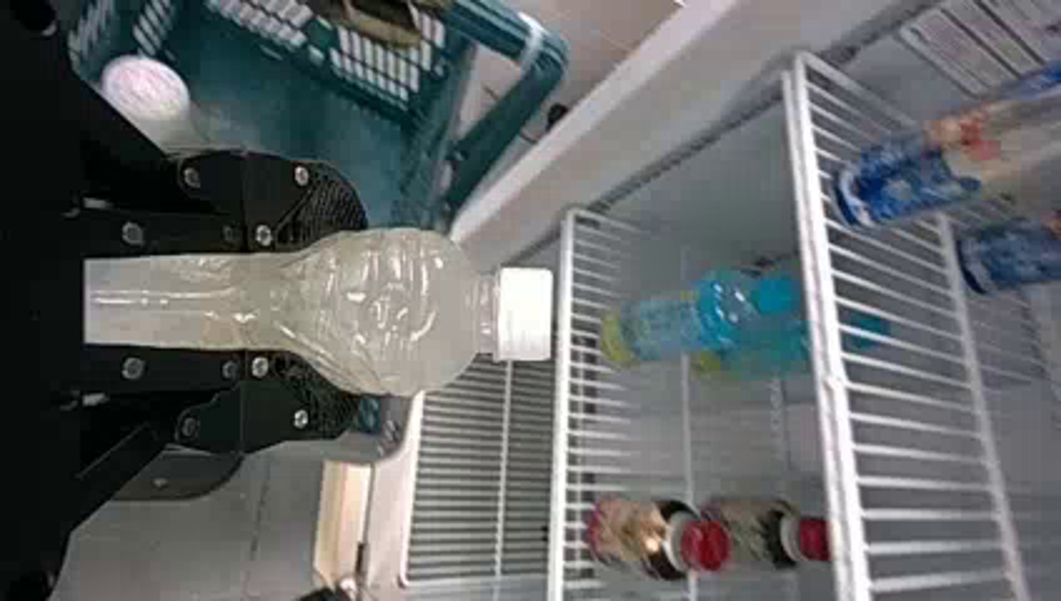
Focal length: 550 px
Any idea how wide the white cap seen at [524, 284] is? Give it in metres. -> The white cap seen at [524, 284]: about 0.016 m.
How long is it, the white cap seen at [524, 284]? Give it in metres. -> Best guess, 0.027 m.
